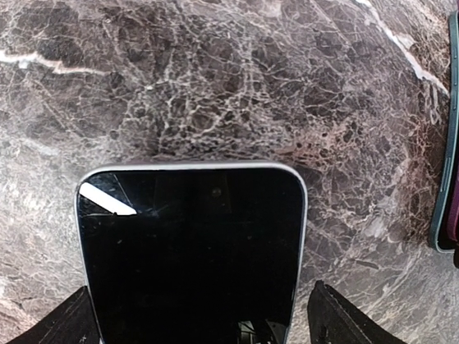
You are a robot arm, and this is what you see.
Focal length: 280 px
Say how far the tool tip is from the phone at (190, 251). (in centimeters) 2.6
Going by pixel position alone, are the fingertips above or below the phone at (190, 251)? below
